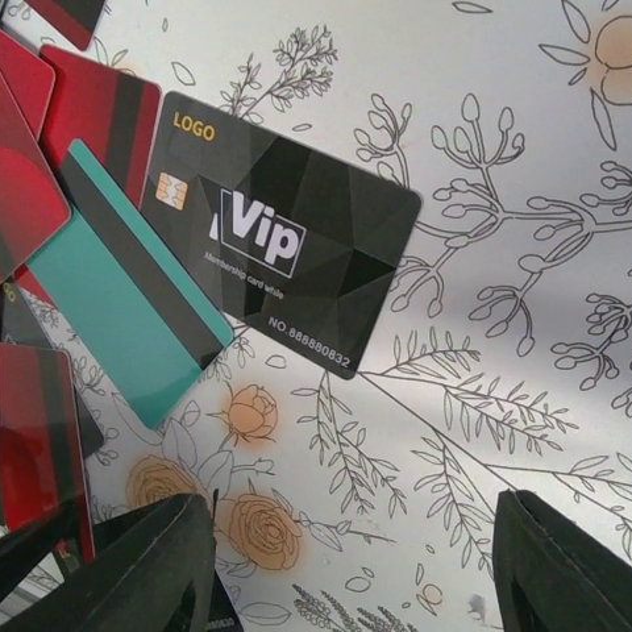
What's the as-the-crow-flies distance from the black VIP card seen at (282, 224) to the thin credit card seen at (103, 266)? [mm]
72 mm

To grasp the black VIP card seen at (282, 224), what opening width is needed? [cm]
5.3 cm

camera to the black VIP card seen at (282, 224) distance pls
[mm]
155 mm

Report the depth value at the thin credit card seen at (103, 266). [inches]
7.4 in

